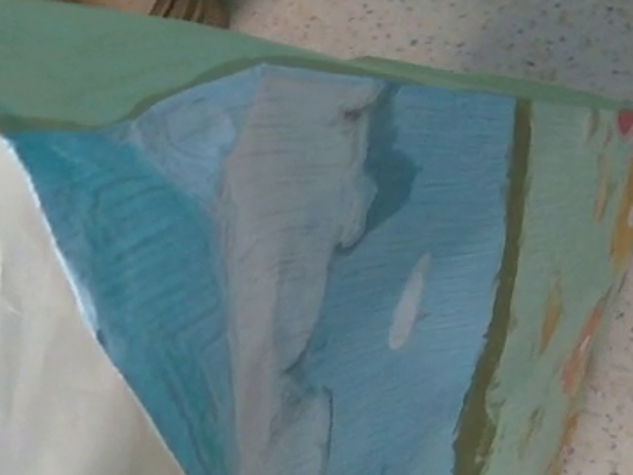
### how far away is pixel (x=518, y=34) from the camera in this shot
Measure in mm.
343 millimeters

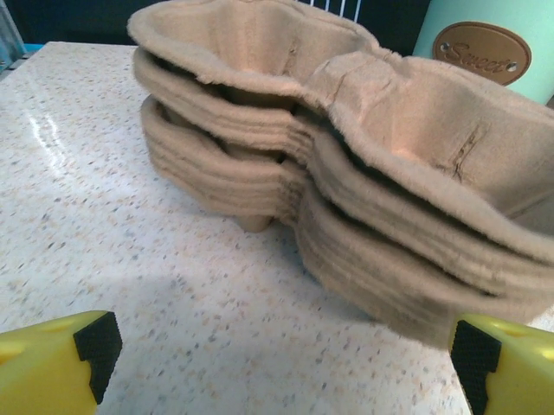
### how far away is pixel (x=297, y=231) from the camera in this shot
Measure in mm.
161 millimeters

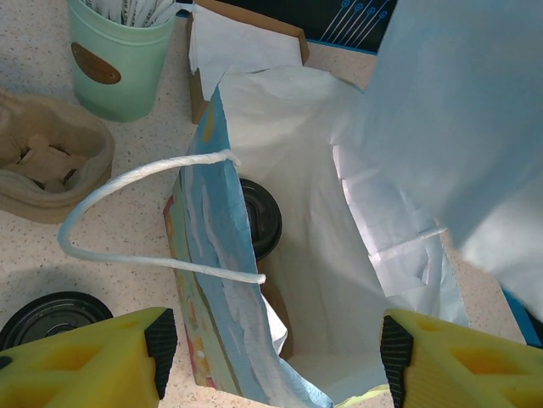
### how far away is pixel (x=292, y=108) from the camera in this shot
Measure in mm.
273 millimeters

